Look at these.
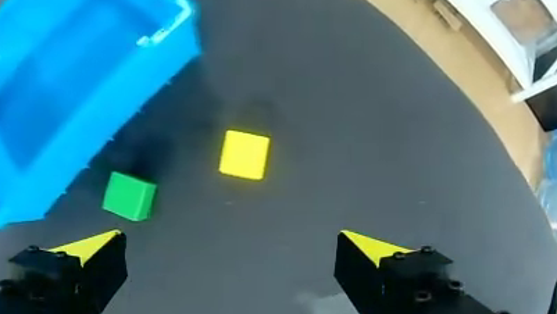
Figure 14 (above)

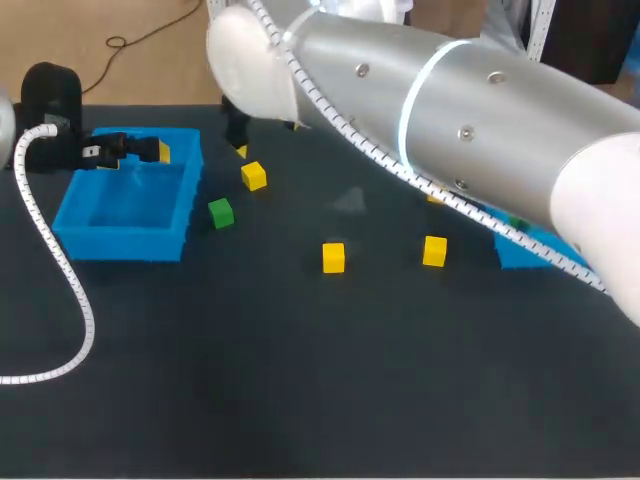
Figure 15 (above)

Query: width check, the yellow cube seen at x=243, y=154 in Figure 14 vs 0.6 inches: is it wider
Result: yes
